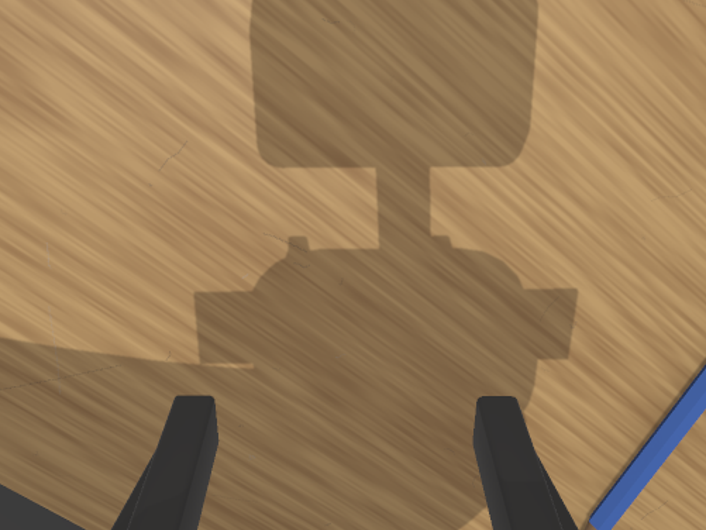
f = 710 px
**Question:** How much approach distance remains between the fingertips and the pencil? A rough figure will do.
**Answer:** approximately 11 cm

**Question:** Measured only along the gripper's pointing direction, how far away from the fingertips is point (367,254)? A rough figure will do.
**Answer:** approximately 12 cm

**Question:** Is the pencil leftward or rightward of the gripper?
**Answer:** right

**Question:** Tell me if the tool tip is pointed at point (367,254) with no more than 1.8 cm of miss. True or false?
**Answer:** false

